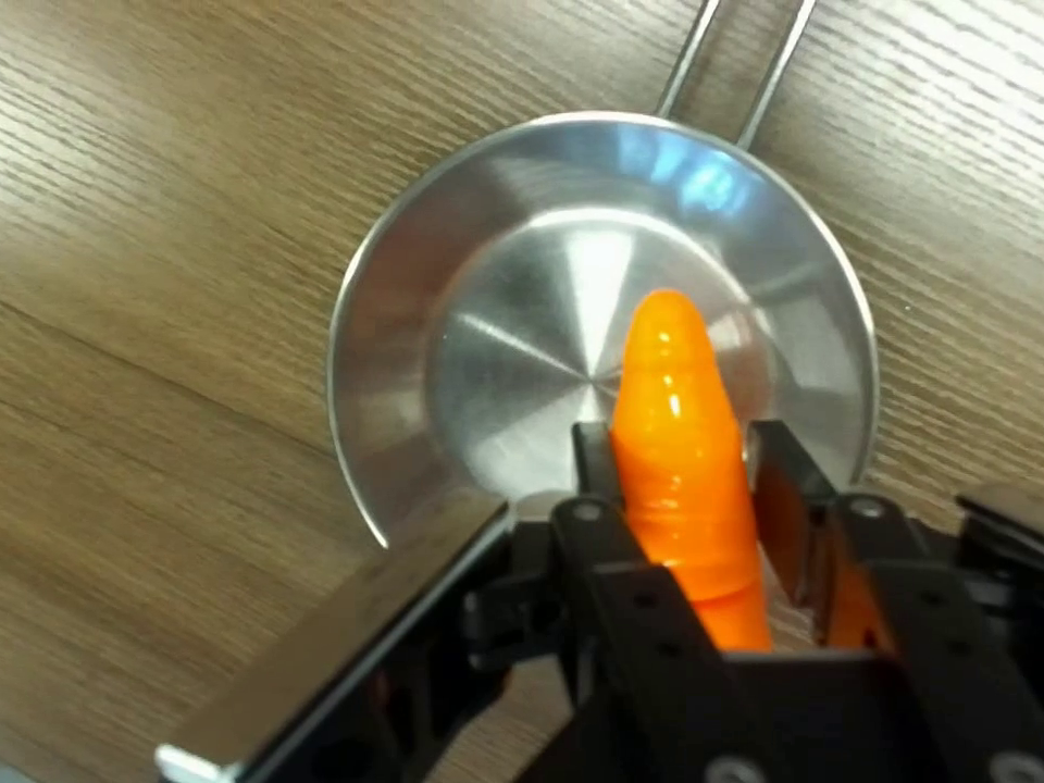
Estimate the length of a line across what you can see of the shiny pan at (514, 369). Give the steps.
Physical size ≈ 12.2 cm
Edges: (337, 301), (830, 234)
Size in the image = √((830 − 337)² + (301 − 234)²) = 498 px
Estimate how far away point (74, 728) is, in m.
0.274
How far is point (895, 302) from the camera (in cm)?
21.6
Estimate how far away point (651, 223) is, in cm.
21.2
